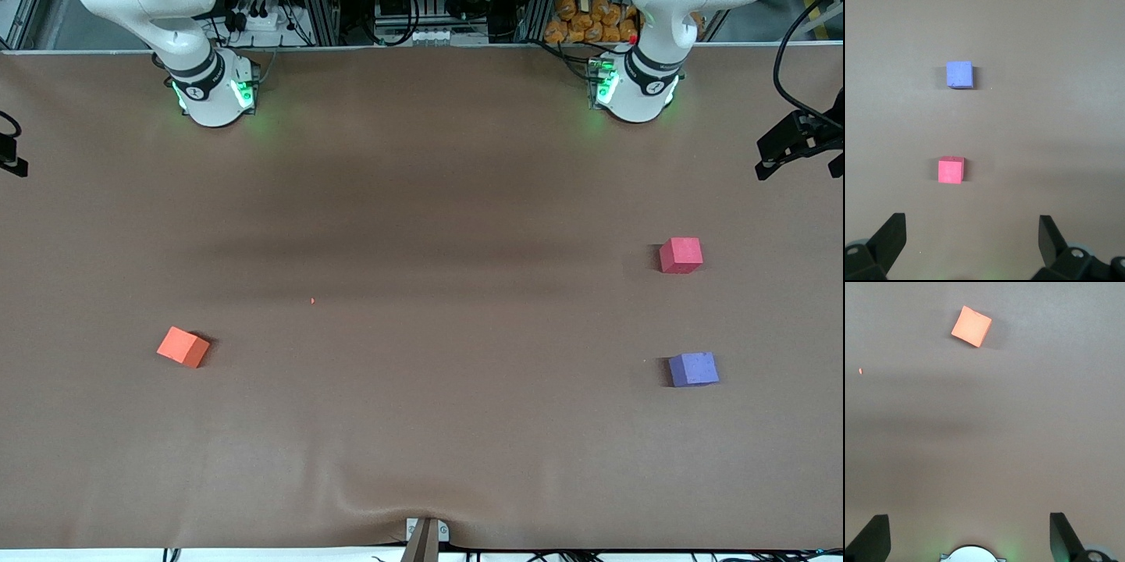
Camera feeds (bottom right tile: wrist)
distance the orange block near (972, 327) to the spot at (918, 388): 0.19 m
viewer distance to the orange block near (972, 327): 0.54 m
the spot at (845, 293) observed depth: 0.58 m
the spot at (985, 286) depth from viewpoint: 0.56 m
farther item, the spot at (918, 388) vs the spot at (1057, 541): the spot at (918, 388)
